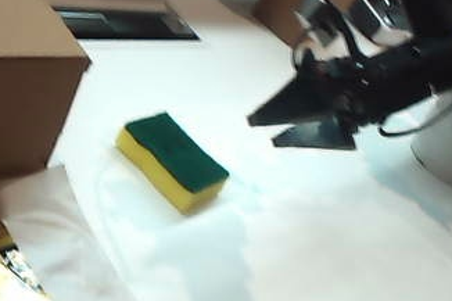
From one end to the other, the sponge is roughly 11.0 centimeters.
